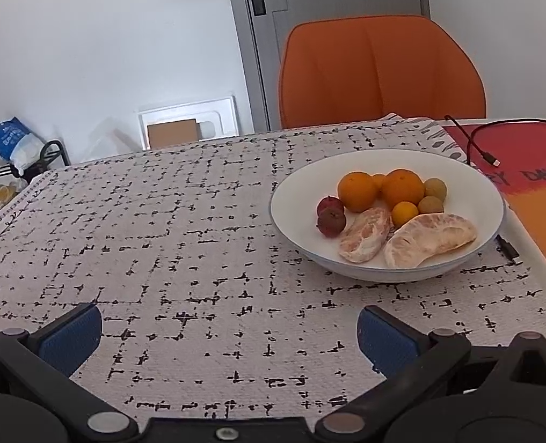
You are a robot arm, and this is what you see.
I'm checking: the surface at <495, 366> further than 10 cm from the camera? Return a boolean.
false

